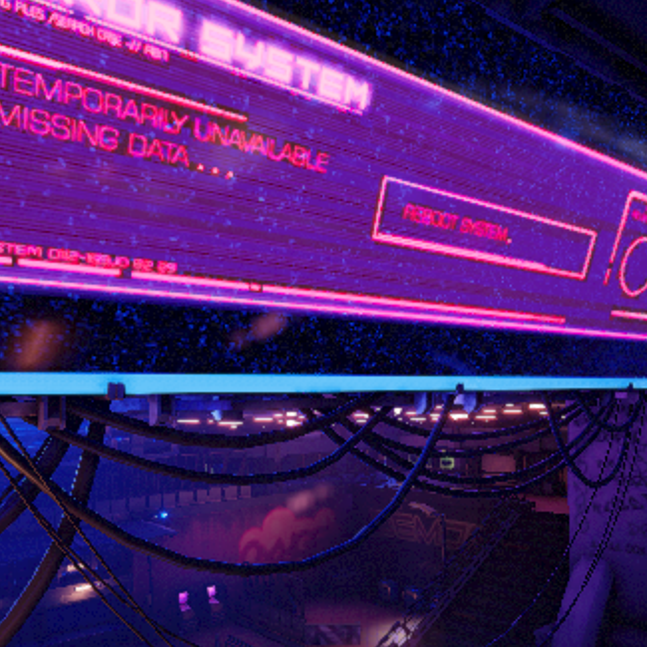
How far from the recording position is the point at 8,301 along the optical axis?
5.08 metres

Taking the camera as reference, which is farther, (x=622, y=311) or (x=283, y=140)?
(x=622, y=311)

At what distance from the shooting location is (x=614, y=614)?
16713 millimetres

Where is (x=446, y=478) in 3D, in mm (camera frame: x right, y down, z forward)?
(2062, 2687, 10635)

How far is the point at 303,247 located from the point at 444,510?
27.8 metres

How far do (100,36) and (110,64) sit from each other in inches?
7.6

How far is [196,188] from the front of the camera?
5967 mm

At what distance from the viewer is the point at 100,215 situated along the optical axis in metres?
5.45

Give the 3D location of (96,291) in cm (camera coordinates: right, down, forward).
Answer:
(-198, -24, 552)

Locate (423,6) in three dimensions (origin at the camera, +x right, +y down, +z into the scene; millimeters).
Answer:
(986, -3167, 7278)

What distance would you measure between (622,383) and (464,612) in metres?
15.7

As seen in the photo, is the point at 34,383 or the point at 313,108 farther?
the point at 313,108

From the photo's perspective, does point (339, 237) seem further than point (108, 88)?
Yes

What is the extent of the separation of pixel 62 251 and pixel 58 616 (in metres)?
26.8

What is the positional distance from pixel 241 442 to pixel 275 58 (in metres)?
3.82

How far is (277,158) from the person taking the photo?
21.2 feet

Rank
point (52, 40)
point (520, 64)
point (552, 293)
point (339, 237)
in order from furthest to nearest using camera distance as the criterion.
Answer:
1. point (552, 293)
2. point (520, 64)
3. point (339, 237)
4. point (52, 40)

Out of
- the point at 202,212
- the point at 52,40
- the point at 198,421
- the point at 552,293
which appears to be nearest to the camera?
the point at 52,40

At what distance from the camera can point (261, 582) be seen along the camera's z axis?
3220cm

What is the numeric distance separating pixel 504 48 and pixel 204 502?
27.0m

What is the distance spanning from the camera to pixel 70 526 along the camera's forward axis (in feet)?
20.5

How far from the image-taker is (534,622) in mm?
22331

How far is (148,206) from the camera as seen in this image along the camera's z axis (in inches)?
225
